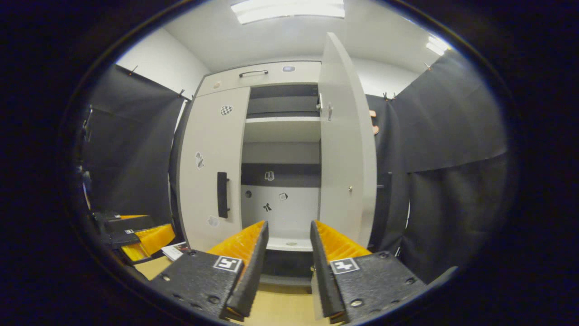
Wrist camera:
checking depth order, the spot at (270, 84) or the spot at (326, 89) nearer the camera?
The spot at (326, 89).
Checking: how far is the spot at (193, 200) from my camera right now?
Around 0.391 m.
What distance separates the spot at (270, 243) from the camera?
Around 0.444 m.
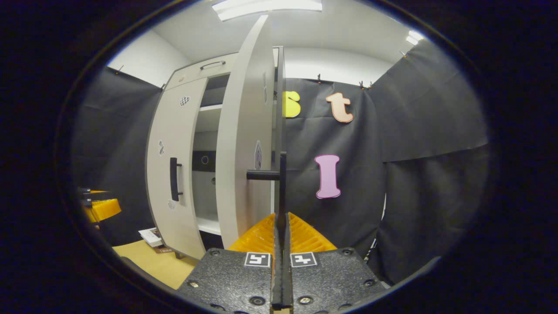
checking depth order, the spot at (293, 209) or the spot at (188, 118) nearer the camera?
The spot at (188, 118).
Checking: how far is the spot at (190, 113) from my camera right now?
Around 0.353 m.
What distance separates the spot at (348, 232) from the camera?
Around 0.778 m.
